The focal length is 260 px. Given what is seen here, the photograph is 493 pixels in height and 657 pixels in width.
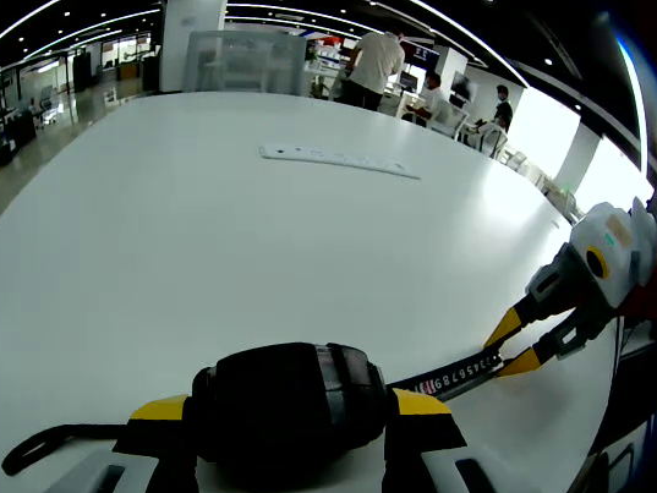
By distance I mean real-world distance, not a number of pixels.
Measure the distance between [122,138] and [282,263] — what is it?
41.5 centimetres

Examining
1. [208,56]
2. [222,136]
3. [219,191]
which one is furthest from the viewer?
[208,56]

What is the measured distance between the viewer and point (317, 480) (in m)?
0.104

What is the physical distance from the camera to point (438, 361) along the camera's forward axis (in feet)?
0.604

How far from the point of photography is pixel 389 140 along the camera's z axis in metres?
0.590

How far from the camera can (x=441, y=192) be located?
17.16 inches

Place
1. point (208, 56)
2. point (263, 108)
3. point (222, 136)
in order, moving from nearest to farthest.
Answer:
point (222, 136)
point (263, 108)
point (208, 56)

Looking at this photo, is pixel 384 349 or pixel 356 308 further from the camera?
pixel 356 308

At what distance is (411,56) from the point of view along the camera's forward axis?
309.1 centimetres

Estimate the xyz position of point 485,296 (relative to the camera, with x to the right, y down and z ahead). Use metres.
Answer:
(0.184, 0.053, 0.260)

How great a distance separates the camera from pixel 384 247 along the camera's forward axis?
0.269 metres

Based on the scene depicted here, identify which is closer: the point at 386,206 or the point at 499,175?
the point at 386,206

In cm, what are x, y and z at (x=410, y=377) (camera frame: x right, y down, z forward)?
(6.3, 9.4, 16.8)

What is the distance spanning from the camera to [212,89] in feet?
2.634

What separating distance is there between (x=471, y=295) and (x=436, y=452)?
23.4 cm

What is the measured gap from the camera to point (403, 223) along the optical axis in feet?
1.035

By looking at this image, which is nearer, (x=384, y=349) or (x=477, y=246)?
(x=384, y=349)

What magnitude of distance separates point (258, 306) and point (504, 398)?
235mm

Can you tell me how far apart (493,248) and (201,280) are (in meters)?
0.396

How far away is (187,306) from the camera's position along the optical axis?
0.538 ft

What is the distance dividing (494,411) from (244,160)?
0.409m

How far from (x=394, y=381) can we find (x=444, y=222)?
10.26 inches

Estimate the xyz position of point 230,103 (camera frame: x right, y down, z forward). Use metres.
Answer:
(-0.240, -0.378, 0.568)
